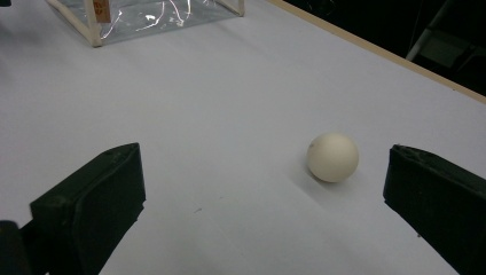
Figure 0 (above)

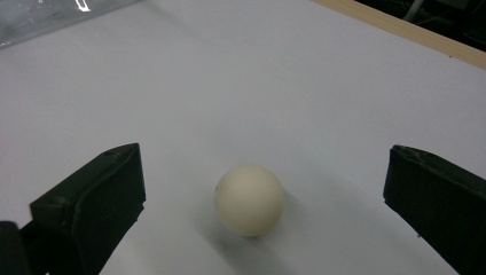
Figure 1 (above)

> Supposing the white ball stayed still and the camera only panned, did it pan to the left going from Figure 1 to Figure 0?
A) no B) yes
B)
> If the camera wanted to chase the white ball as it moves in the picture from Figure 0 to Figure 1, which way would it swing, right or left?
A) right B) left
B)
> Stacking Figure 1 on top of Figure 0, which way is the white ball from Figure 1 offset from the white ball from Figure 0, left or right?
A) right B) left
B)
